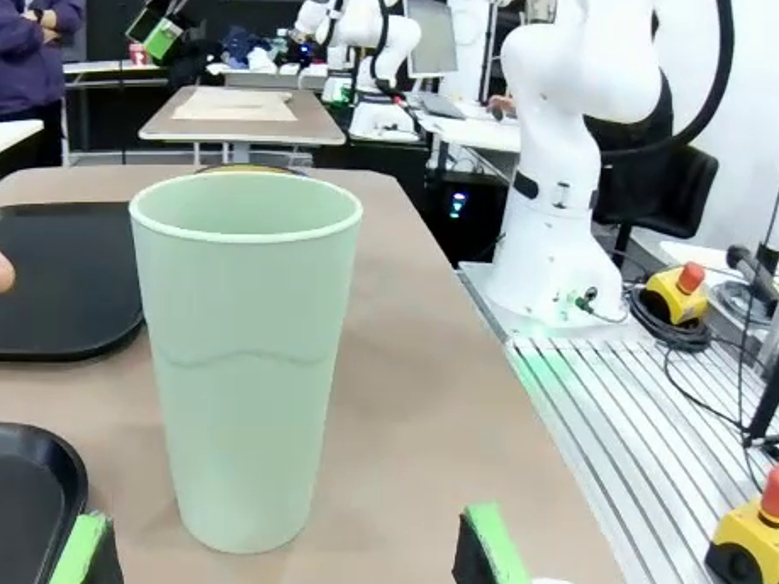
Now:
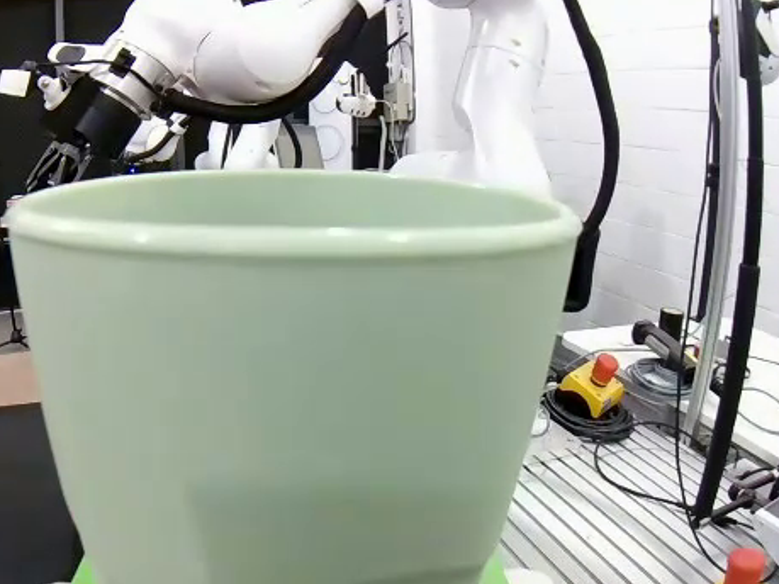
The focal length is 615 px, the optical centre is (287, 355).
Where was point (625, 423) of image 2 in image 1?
[703, 336]
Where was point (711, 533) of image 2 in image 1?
[761, 459]
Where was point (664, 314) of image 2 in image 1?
[762, 248]
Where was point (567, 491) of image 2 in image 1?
[632, 383]
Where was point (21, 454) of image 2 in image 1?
[105, 240]
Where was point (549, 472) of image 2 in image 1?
[617, 361]
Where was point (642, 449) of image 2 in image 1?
[712, 364]
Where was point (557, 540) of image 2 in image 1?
[610, 423]
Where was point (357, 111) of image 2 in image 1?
out of view
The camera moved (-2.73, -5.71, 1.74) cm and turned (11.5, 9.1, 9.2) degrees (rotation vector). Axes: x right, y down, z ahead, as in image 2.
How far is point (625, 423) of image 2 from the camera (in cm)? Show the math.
Same point in image 1: (703, 336)
Lens distortion: too large to triangulate
Depth ≈ 85.1 cm
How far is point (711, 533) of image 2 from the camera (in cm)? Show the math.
Same point in image 1: (761, 459)
Lens distortion: too large to triangulate
Depth ≈ 59.3 cm
